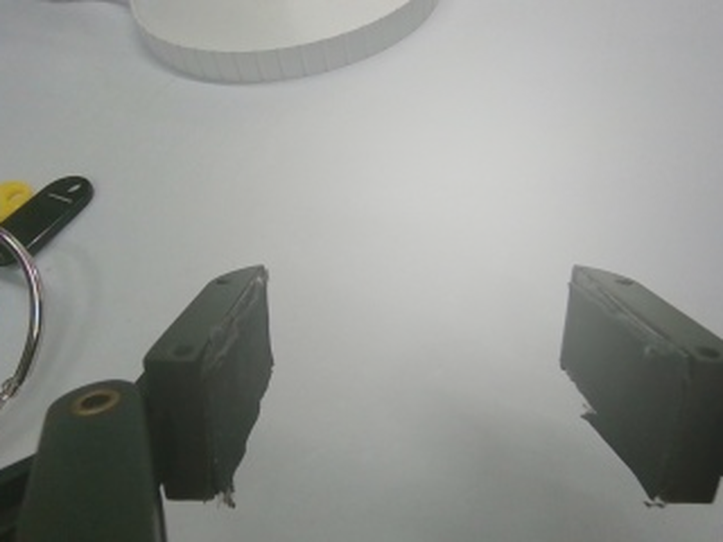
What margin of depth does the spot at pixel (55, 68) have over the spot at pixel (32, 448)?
The spot at pixel (55, 68) sits 0.117 meters further back.
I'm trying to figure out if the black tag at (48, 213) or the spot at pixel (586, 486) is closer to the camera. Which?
Should be the spot at pixel (586, 486).
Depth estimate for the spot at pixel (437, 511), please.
0.121 meters from the camera.
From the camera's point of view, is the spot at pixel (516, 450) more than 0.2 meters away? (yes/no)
No
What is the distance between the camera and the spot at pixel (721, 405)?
Close to 0.065 meters.
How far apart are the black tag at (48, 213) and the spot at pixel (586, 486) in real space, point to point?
0.203 meters or so.
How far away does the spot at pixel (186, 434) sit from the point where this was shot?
About 0.068 meters.
